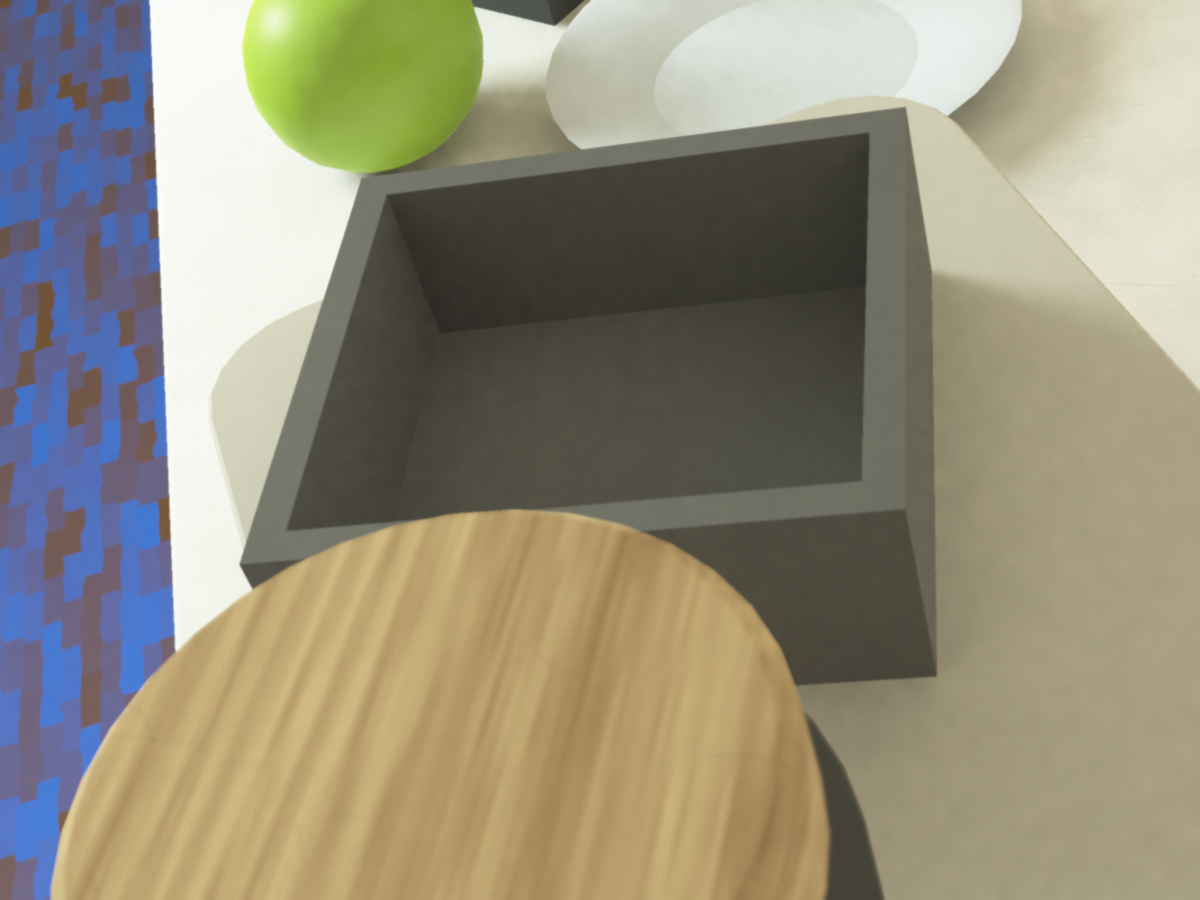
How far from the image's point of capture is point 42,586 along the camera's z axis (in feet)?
6.007

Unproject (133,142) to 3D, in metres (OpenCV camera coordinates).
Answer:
(-0.551, -0.363, 2.360)

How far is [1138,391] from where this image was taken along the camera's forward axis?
1.083ft

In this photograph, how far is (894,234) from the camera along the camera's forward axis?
31.6 cm

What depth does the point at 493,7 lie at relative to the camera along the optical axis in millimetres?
776

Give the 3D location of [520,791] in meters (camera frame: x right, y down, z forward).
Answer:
(-0.006, 0.027, 0.158)

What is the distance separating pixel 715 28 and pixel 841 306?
389 millimetres

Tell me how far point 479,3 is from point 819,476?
19.38 inches

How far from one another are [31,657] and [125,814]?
167.3cm

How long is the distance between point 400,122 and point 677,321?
331 mm

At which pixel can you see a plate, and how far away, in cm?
[763,61], 70.3 cm

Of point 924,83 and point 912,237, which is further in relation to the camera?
point 924,83

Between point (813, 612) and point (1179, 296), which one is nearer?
point (813, 612)

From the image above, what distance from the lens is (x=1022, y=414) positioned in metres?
0.333

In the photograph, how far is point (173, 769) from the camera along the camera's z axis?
0.553 feet

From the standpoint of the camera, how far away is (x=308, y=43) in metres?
0.663

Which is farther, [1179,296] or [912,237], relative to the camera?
[1179,296]

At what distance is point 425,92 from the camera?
26.51 inches
